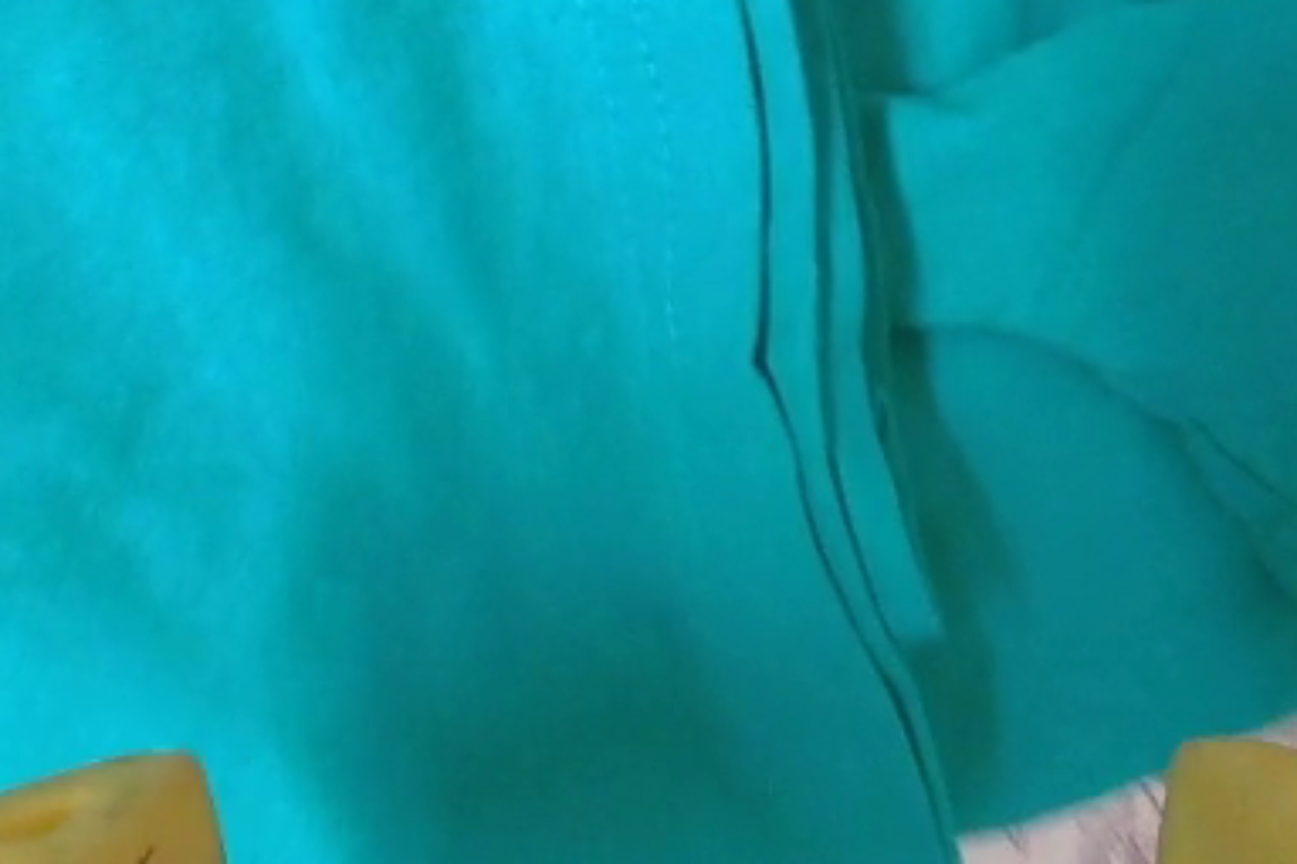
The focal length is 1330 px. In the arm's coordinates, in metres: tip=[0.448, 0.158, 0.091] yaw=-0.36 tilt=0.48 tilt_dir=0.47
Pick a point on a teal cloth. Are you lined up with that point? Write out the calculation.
Teal cloth: at (662, 293)
Spot straight below the gripper: (515, 584)
Offset right in the image ≈ 0.018 m
Offset up in the image ≈ 0.032 m
Image right, in the arm's axes = (cos(yaw), sin(yaw)) = (cos(-0.36), sin(-0.36)) = (0.936, -0.352)
Image up, in the arm's axes = (-sin(yaw), cos(yaw)) = (0.352, 0.936)
Move = offset right · image right + offset up · image up = 0.018 · (0.936, -0.352) + 0.032 · (0.352, 0.936) = (0.028, 0.024) m
Goal = tip + move = (0.448, 0.158) + (0.028, 0.024) = (0.476, 0.182) m
Length of the move = √(0.028² + 0.024²) = 0.037 m
Lined up (within 0.02 m)? 0.037 ≥ 0.02, so no
